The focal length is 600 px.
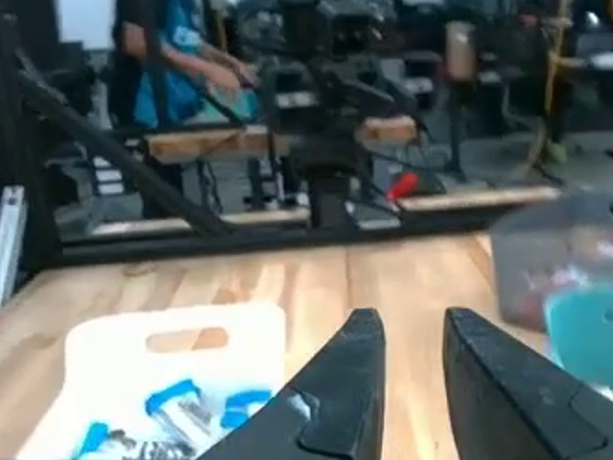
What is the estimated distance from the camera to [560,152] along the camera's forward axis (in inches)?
167.91

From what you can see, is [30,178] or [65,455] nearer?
[65,455]

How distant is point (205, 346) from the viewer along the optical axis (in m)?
0.423

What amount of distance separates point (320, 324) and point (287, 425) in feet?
1.609

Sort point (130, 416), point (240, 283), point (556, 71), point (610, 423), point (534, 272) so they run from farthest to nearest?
1. point (556, 71)
2. point (240, 283)
3. point (534, 272)
4. point (130, 416)
5. point (610, 423)

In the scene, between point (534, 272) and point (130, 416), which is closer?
point (130, 416)

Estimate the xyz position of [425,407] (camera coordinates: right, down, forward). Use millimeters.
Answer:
(83, 123, 409)

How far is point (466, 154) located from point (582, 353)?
4.173 metres

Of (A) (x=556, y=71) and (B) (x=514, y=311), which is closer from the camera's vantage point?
(B) (x=514, y=311)

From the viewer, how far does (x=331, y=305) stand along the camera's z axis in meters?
0.587

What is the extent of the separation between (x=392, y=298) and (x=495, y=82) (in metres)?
3.787

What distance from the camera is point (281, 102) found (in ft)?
1.825

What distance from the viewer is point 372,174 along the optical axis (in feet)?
2.590

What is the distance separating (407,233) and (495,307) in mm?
221

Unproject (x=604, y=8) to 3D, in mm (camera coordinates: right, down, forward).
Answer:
(2217, -1649, 4241)

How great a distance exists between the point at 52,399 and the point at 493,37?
3977 mm

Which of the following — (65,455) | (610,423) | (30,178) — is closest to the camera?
(610,423)

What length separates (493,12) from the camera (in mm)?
4008

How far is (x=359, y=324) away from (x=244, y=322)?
31.8 cm

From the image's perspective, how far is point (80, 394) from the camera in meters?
0.393

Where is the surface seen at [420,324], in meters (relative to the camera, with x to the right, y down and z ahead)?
(0.102, 0.084, 0.527)

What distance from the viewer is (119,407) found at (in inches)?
16.47

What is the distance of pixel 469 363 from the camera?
0.288 ft
